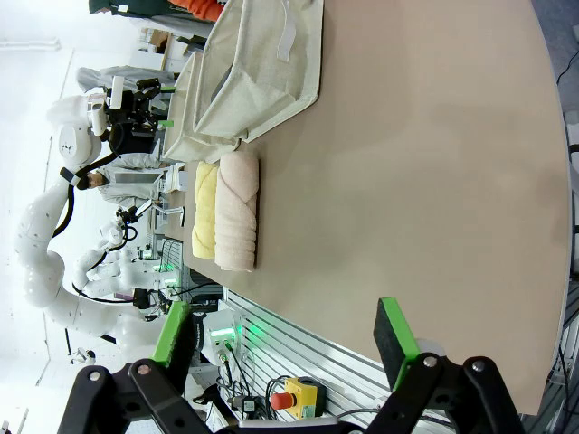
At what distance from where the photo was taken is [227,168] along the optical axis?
0.570 m

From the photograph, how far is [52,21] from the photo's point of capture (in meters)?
3.336

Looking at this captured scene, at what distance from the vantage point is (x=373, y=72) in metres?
0.343

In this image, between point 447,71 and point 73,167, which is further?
point 73,167

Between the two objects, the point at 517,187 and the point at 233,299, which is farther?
the point at 233,299

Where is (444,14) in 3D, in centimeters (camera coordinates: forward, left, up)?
(24.9, -15.1, 20.5)

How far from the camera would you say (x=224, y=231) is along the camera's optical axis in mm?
571

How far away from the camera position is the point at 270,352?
0.841 m

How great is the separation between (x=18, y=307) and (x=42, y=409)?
1651 millimetres

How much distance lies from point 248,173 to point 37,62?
5778 mm

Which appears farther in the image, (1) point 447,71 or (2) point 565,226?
(1) point 447,71

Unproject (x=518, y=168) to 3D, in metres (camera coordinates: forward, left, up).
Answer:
(0.200, -0.169, 0.041)

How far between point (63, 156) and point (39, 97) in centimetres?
504.1

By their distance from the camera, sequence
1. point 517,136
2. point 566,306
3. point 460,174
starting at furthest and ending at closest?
1. point 460,174
2. point 517,136
3. point 566,306

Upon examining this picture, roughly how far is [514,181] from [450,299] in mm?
110

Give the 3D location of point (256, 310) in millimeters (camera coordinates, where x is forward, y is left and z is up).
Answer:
(938, 99, -256)

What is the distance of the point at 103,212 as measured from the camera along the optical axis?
4399 millimetres

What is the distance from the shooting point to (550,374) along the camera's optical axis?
164 mm

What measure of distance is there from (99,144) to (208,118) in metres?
0.378

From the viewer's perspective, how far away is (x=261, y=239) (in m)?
0.578

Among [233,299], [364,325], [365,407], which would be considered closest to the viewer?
[364,325]

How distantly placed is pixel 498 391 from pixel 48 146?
18.395 feet

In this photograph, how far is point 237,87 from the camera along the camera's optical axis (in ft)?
1.354
